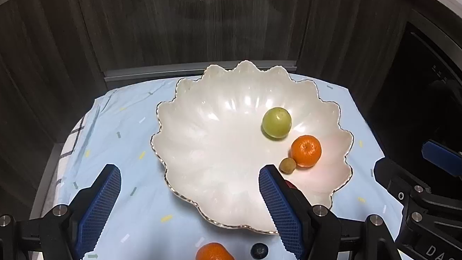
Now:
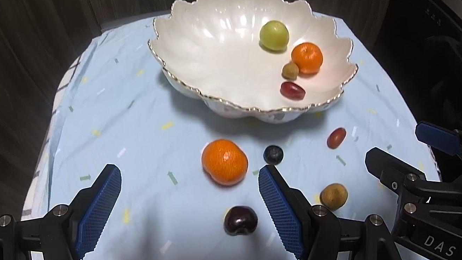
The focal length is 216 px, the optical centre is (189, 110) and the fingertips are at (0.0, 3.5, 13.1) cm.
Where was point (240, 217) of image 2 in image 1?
out of view
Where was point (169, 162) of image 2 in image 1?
[168, 253]
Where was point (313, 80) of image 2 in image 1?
[309, 174]
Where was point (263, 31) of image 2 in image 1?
[267, 119]
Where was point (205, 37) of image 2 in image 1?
[208, 118]
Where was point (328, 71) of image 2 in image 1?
[325, 164]
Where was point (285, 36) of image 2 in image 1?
[288, 125]
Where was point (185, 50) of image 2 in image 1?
[187, 136]
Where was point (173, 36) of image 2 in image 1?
[176, 122]
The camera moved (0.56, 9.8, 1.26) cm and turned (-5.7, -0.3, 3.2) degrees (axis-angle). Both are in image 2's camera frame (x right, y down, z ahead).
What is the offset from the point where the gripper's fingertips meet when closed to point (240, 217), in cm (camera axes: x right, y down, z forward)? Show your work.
In image 1: out of view, so can't triangulate
Depth ≈ 16.4 cm
Right of the camera ≈ 4.4 cm
Down from the camera ≈ 9.1 cm
From the fingertips = (right, down, depth) − fingertips = (4.4, 9.1, 16.4) − (0.0, 3.5, 13.1) = (4.4, 5.6, 3.3) cm
Between the fingers? no
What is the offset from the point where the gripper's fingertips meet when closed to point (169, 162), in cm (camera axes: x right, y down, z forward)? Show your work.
In image 1: (168, 253)
Lens distortion: too large to triangulate
Depth ≈ 22.5 cm
Right of the camera ≈ -2.1 cm
Down from the camera ≈ 5.6 cm
From the fingertips = (right, down, depth) − fingertips = (-2.1, 5.6, 22.5) − (0.0, 3.5, 13.1) = (-2.1, 2.1, 9.4) cm
Between the fingers? no
